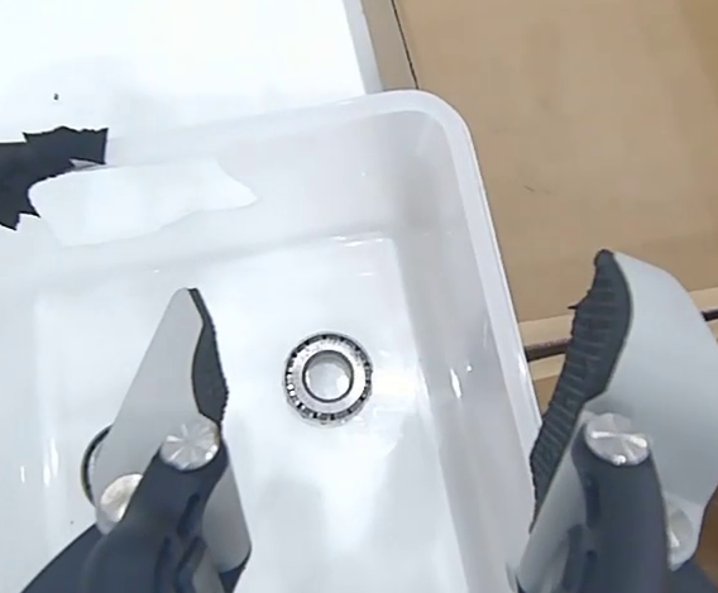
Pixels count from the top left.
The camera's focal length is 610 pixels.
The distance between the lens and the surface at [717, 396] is 3.5 inches.
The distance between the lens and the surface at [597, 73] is 12.0 inches.
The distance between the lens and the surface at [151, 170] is 8.0 inches.
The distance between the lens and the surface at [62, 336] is 10.7 inches.
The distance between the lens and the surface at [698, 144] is 11.6 inches.
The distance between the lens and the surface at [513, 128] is 11.7 inches.
